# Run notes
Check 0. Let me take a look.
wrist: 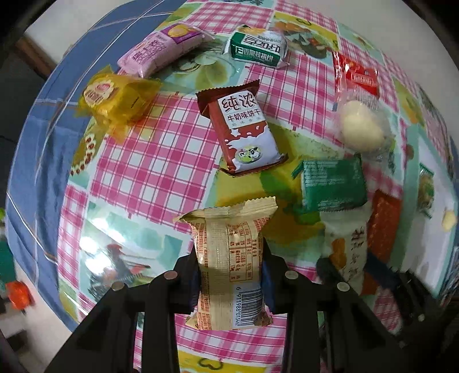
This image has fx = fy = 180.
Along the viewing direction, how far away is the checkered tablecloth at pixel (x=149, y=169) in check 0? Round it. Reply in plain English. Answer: Roughly 6 in.
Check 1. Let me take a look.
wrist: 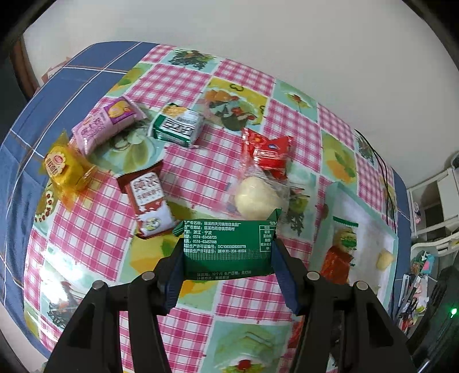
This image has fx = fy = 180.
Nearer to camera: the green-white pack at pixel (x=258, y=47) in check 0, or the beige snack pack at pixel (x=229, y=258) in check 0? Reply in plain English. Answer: The beige snack pack.
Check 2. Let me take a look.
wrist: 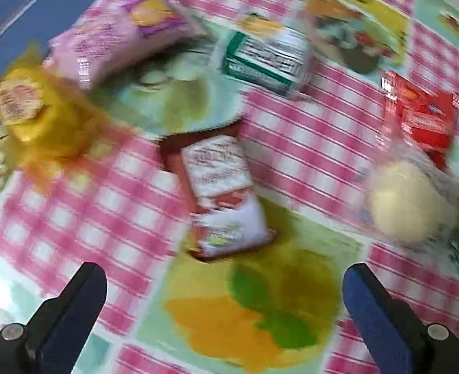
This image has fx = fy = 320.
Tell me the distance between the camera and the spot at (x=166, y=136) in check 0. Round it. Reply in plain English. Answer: 6 in, roughly.
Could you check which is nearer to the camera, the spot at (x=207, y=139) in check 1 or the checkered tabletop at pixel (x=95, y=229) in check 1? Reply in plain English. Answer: Closer: the checkered tabletop at pixel (x=95, y=229) in check 1
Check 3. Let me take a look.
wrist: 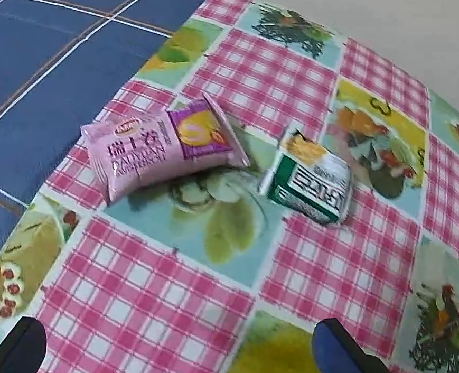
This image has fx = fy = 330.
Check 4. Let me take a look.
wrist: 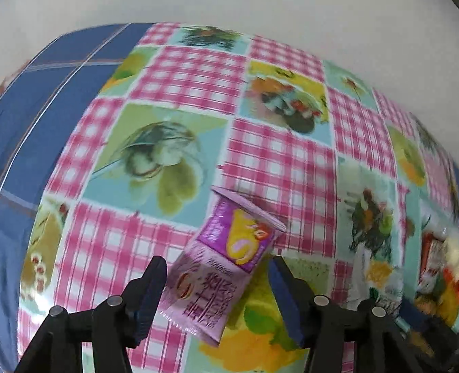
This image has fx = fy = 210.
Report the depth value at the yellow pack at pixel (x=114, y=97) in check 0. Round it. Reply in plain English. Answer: About 5 in.
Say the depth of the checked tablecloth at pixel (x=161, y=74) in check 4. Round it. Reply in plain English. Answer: 9 in or so.
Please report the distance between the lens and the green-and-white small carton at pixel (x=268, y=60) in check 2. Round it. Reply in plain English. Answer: I'd say 8 in.
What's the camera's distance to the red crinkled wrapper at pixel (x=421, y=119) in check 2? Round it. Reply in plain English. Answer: 7 in from the camera.
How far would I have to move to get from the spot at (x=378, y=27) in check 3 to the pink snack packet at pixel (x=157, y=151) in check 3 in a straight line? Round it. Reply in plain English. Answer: 13 in or so.
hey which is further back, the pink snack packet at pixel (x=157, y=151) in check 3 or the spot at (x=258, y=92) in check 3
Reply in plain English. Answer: That's the spot at (x=258, y=92) in check 3.
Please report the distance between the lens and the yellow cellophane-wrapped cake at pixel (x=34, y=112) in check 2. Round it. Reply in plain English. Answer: It's 7 in away.
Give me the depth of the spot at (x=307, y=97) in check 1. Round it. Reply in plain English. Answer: That's 14 in.
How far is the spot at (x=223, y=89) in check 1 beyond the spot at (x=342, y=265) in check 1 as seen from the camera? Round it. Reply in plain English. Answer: The spot at (x=223, y=89) in check 1 is 5 in farther back.
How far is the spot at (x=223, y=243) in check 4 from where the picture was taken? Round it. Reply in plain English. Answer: Estimated at 5 in.
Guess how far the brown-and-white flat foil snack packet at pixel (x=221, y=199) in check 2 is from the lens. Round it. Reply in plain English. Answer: Approximately 7 in.
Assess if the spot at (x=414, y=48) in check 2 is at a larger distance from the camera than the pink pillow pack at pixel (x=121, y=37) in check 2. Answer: Yes
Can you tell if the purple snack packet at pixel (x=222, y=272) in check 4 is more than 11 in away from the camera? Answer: No
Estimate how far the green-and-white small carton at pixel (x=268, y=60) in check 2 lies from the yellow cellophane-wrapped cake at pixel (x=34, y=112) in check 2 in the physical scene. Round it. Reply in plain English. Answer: Roughly 6 in in a straight line.
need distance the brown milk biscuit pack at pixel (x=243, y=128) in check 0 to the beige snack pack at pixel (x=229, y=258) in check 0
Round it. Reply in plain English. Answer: Close to 4 in.
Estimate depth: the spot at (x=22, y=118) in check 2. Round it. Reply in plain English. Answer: That's 6 in.
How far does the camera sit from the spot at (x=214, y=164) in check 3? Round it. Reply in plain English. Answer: About 9 in from the camera.
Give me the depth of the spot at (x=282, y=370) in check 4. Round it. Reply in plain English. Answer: 5 in.
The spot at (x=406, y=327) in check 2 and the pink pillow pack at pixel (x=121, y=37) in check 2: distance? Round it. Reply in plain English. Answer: Best guess: 9 in.
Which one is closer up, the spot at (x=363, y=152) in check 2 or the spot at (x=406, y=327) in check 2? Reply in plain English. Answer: The spot at (x=406, y=327) in check 2 is nearer the lens.
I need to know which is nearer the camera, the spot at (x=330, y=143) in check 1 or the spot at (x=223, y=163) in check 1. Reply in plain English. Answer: The spot at (x=223, y=163) in check 1 is closer.
